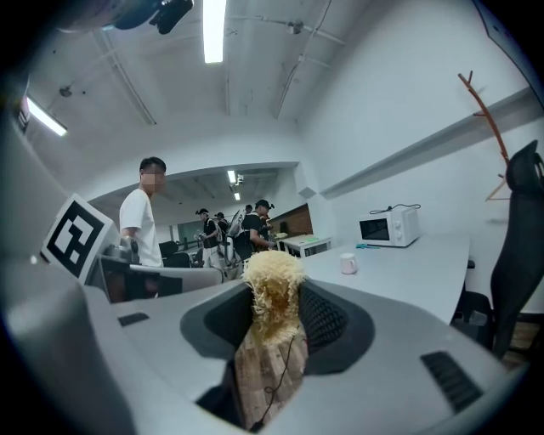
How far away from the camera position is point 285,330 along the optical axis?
3.27 inches

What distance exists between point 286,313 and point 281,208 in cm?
423.2

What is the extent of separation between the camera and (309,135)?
1992 millimetres

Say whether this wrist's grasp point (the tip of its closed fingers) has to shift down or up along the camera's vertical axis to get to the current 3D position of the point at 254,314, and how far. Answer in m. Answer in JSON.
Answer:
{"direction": "down", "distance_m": 0.027}

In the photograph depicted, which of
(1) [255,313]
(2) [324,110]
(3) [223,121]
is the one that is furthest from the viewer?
(3) [223,121]

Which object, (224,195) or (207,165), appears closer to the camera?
(207,165)

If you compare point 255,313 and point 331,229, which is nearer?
point 255,313

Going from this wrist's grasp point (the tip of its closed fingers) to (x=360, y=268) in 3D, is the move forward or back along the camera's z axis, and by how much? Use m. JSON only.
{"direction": "forward", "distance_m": 0.479}

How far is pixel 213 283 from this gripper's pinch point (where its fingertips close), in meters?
0.121

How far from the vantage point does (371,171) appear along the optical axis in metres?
1.206

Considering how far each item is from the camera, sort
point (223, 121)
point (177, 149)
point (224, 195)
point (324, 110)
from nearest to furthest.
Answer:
point (324, 110) → point (177, 149) → point (223, 121) → point (224, 195)

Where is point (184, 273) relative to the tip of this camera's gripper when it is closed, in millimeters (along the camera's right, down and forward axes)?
(-128, 34, 48)

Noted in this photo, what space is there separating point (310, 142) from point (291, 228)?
8.791 ft

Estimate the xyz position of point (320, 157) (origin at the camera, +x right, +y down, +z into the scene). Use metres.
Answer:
(0.697, -0.897, 1.869)

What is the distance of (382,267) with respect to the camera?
1.704ft

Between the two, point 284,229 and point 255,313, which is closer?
point 255,313

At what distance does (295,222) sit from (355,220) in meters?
2.174

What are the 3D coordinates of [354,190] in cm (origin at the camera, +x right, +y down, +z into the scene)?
(103.0, -31.0, 152.3)

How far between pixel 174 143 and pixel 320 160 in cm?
246.5

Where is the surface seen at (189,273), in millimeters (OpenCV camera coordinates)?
(-129, 88, 159)

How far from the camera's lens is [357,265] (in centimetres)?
63.8

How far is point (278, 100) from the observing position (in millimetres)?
1855

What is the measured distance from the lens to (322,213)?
2.051m

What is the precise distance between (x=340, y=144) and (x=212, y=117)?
222.6 centimetres

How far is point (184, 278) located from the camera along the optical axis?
0.151 m

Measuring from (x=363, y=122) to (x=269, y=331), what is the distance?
167.9cm

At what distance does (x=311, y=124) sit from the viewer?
1.871 meters
